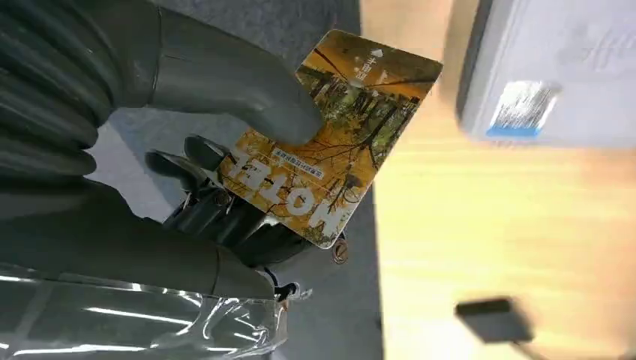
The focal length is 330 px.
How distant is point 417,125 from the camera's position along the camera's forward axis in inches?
7.47

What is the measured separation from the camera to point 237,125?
1018 millimetres
